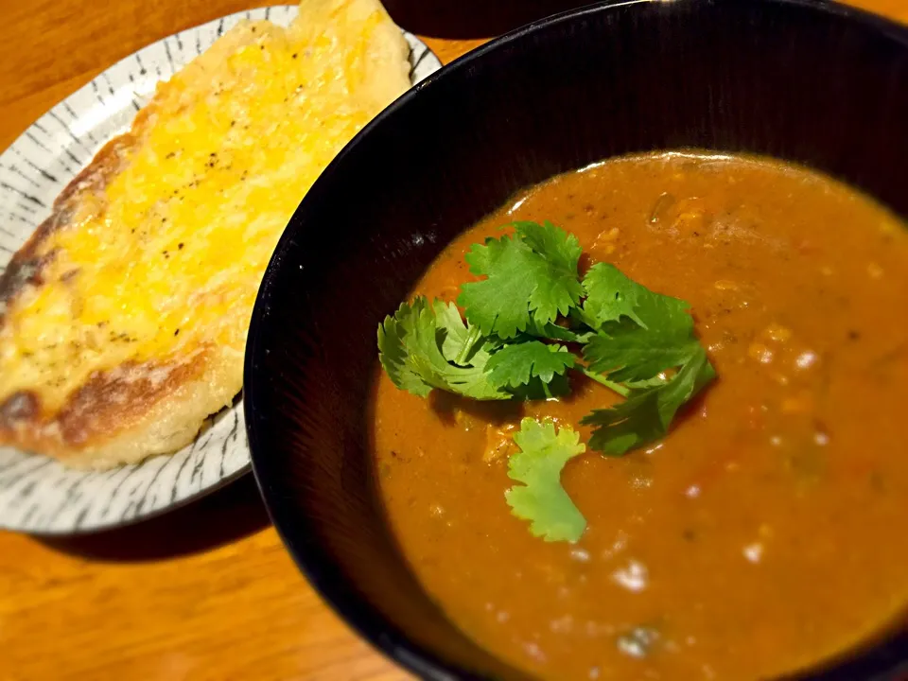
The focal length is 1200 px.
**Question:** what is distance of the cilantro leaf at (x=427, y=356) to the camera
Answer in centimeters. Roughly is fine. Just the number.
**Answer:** 24

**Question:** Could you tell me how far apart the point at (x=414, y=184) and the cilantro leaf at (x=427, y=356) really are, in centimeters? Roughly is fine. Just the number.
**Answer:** 4

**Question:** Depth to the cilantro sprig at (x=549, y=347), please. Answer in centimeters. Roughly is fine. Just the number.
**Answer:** 23

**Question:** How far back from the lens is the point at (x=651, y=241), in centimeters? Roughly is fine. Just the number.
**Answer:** 25

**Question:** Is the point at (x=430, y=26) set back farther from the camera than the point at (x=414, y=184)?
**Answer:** yes

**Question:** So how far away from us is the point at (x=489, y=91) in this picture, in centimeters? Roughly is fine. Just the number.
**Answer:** 25

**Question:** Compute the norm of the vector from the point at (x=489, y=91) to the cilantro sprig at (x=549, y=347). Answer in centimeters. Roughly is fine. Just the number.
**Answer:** 6

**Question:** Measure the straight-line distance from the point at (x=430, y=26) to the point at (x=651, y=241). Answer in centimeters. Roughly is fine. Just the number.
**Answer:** 13

